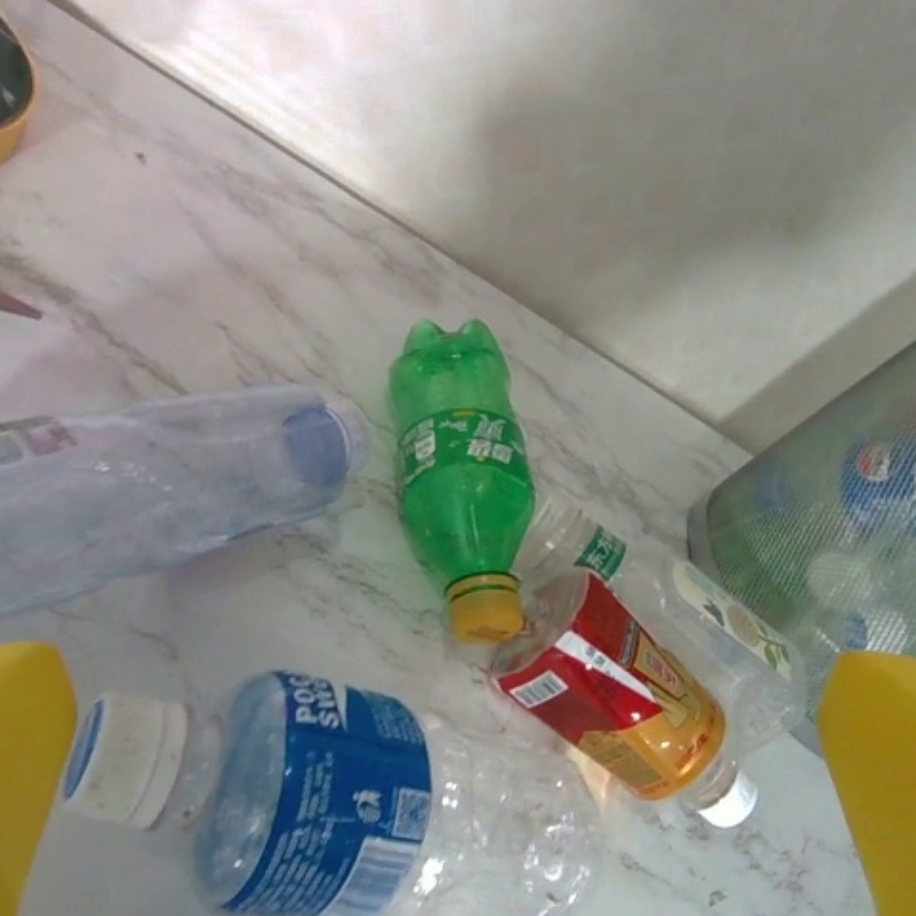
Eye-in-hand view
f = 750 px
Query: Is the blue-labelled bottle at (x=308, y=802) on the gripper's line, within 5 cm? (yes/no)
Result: no
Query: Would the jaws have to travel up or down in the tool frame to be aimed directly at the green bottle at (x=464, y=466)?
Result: down
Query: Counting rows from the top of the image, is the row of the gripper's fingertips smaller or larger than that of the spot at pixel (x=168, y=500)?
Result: larger
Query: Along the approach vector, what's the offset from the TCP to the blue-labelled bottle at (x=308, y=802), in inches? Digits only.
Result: 1.9
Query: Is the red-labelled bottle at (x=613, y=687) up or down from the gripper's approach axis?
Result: down
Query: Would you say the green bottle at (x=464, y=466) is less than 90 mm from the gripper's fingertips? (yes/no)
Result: no
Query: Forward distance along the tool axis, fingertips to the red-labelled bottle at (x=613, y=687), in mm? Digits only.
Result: 149
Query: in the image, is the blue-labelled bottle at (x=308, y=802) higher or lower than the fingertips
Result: lower
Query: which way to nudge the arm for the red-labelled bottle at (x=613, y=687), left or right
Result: right
